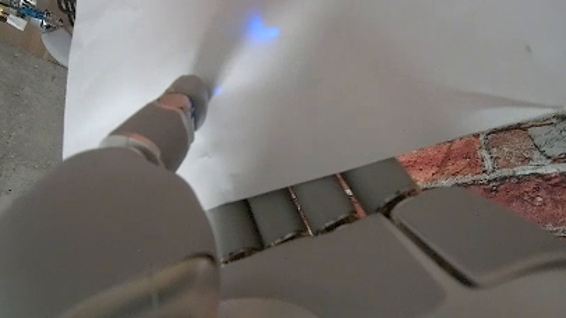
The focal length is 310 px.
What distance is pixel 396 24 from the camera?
0.119 metres

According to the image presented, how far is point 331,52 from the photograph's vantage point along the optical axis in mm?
122

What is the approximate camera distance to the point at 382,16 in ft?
0.392

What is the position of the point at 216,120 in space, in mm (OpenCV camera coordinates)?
(-29, -15, 130)

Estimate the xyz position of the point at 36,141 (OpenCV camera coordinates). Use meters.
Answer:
(-0.657, -0.043, 0.755)

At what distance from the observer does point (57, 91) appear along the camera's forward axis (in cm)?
80.2

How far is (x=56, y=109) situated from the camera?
79.4 cm

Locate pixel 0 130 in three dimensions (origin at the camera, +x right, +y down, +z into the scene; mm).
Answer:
(-715, -67, 706)

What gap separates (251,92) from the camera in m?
0.127

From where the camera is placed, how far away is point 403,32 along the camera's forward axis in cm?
11.8

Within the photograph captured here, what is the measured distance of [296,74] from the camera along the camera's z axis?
123 millimetres

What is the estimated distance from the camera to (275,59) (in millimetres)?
126
